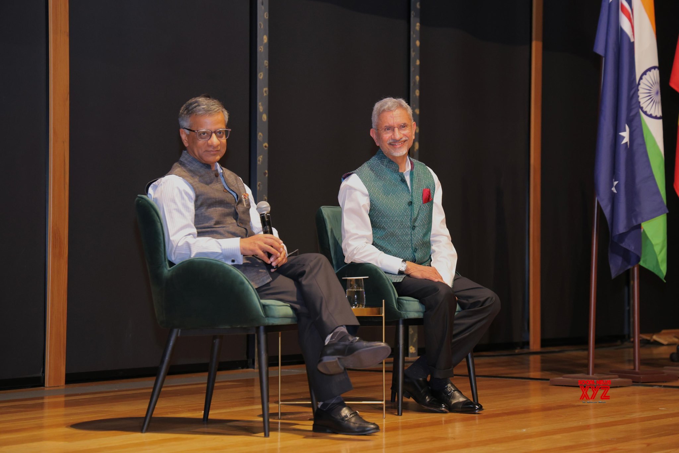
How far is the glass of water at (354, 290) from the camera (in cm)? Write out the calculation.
Edges: (355, 276), (355, 308)
True span ≈ 11.6 cm
Span in pixels = 308 - 276 = 32 px
Focal length ≈ 1580 px
Depth = focal length * true span / span in pixels = 1580 * 11.6 / 32 = 572.8 cm
